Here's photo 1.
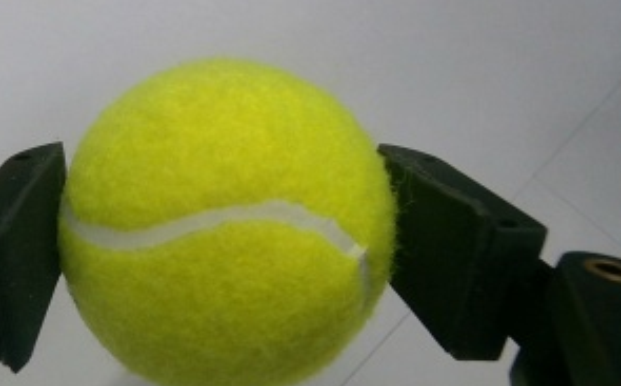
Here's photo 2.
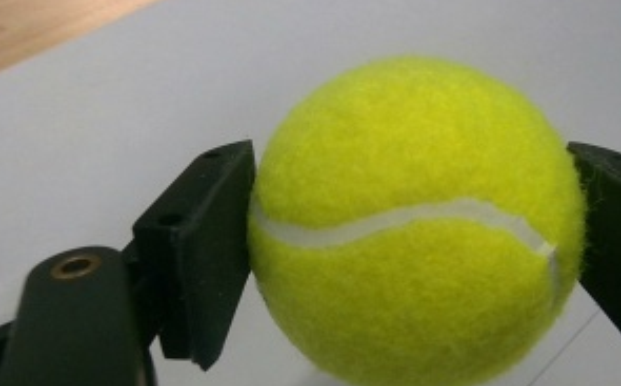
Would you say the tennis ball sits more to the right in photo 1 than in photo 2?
No
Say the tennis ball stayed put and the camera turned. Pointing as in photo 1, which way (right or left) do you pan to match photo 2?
Left
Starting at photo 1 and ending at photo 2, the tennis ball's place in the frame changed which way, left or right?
Right
